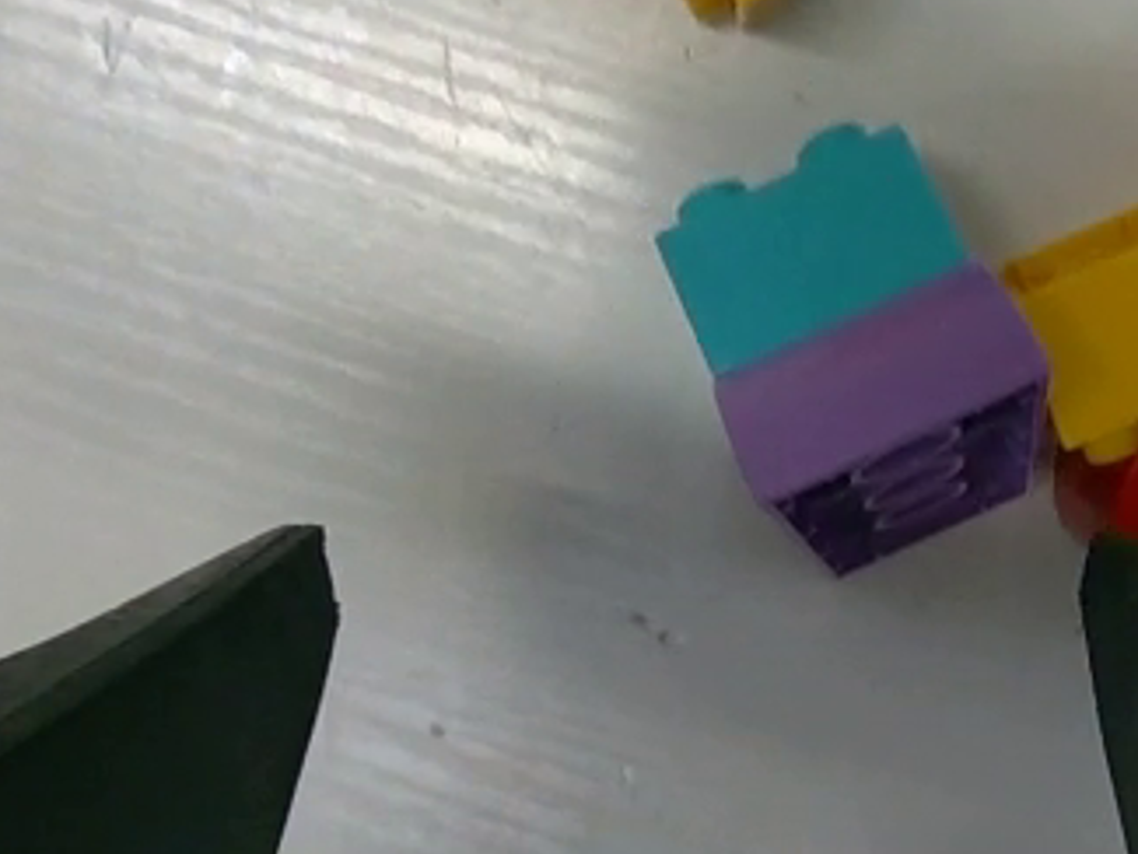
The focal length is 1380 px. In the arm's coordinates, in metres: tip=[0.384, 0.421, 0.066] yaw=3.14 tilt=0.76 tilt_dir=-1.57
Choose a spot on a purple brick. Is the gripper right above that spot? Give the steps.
Purple brick: at (884, 432)
Spot straight below the gripper: (718, 491)
Offset right in the image ≈ 0.019 m
Offset up in the image ≈ 0.016 m
Image right, in the arm's axes = (cos(yaw), sin(yaw)) = (cos(3.14), sin(3.14)) = (-1.000, 0.002)
Image up, in the arm's axes = (-sin(yaw), cos(yaw)) = (-0.002, -1.000)
Move = offset right · image right + offset up · image up = 0.019 · (-1.000, 0.002) + 0.016 · (-0.002, -1.000) = (-0.019, -0.016) m
Target = tip + move = (0.384, 0.421) + (-0.019, -0.016) = (0.365, 0.405) m
Distance to move = √((-0.019)² + (-0.016)²) = 0.025 m
Lined up (within 0.02 m)? 0.025 ≥ 0.02, so no
